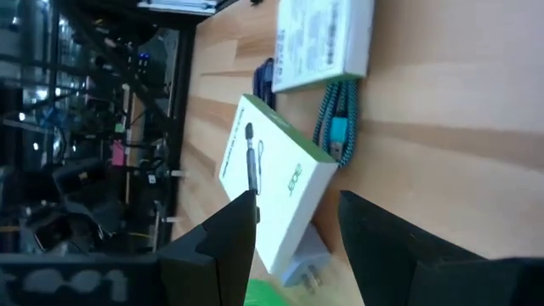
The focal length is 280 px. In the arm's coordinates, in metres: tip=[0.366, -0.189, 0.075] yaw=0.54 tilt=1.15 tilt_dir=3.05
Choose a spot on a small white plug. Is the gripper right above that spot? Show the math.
Small white plug: pixel (307, 263)
Where the gripper would land: (421, 206)
Gap right in the picture ≈ -0.077 m
Gap up in the picture ≈ -0.038 m
Picture right, in the arm's axes = (cos(yaw), sin(yaw)) = (cos(0.54), sin(0.54)) = (0.858, 0.514)
Picture up, in the arm's axes = (-sin(yaw), cos(yaw)) = (-0.514, 0.858)
Move = gap right * picture right + gap up * picture up = -0.077 * (0.858, 0.514) + (-0.038) * (-0.514, 0.858) = (-0.047, -0.072) m
Goal = tip + move = (0.366, -0.189) + (-0.047, -0.072) = (0.319, -0.261) m
Distance to move = sqrt((-0.047)^2 + (-0.072)^2) = 0.086 m
Lined up (within 0.02 m)? 0.086 >= 0.02, so no
